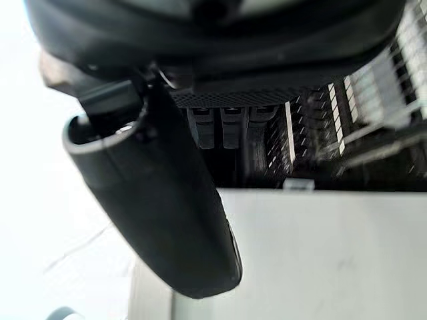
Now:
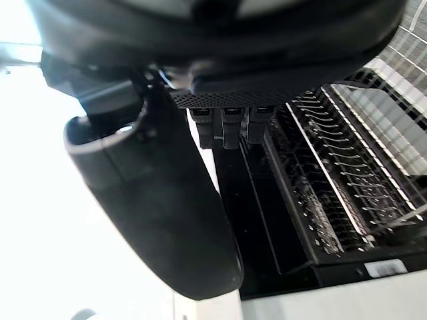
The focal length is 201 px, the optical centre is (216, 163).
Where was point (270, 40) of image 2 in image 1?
on the gripper
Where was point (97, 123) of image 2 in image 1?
on the gripper
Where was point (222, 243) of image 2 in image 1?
on the gripper
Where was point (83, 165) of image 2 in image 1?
on the gripper
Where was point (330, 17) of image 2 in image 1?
on the gripper
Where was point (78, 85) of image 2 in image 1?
on the gripper
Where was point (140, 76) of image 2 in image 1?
on the gripper
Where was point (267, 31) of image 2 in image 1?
on the gripper
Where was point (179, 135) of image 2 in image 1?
on the gripper
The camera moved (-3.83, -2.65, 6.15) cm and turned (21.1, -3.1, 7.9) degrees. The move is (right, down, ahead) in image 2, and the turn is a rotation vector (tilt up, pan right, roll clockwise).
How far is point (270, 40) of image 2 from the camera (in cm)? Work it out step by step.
Same point in image 1: it moves with the camera, so can't triangulate
Depth ~ 4.3 cm
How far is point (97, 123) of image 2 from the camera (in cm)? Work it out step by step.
Same point in image 1: it moves with the camera, so can't triangulate
Depth ~ 5.2 cm
